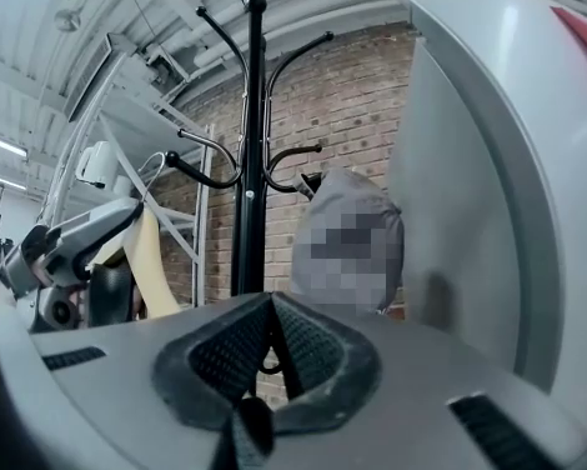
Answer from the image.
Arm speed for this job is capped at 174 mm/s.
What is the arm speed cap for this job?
174 mm/s
How far away does the spot at <370, 213> sit from the point where this was shot?
about 7.2 inches
Is the spot at <364, 171> out past 14 inches from the camera? Yes or no?
yes
Tell which is farther away: the rack seen at <251, 136> or the spot at <281, 124>.
the spot at <281, 124>
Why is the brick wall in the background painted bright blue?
It isn't blue; the bricks are brownish.
From where this photo was taken, how far away is the spot at <296, 276>?
about 7.7 inches
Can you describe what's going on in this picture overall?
A wide, distorted close-up view looks past a dark gripper toward a black stand with curved hooks, with a grey fabric item hanging from it. Behind it are a brick wall and a pale metal frame, while a robotic-looking arm and a yellowish curved object sit on the left. Pipes and lights run along the white ceiling.
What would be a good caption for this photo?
A gripper's-eye view of a black coat stand holding a grey fabric item in front of a brick wall.
